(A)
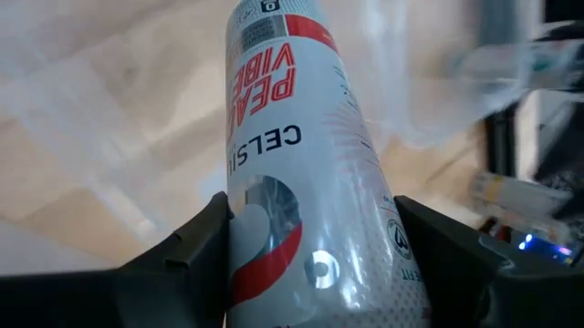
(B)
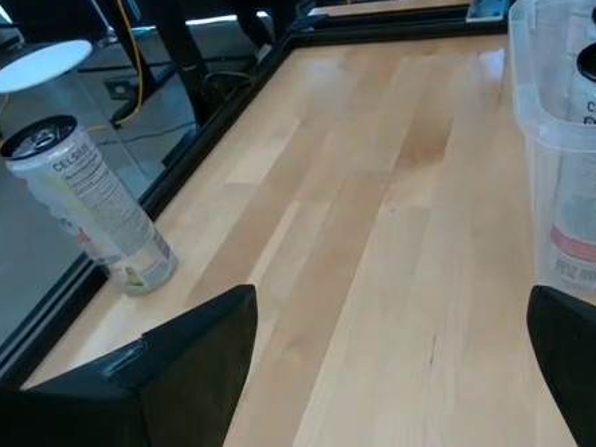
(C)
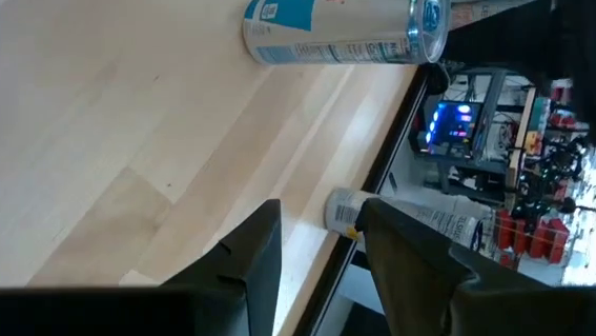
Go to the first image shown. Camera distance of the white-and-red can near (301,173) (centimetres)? Depth: 8.0 cm.
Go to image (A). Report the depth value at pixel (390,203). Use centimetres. Depth: 8.7 cm.
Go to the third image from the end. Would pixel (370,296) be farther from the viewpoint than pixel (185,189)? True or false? false
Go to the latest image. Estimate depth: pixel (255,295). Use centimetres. Depth: 6.8 cm.
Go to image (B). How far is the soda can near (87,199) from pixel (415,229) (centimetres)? About 26.1 cm, straight-line.
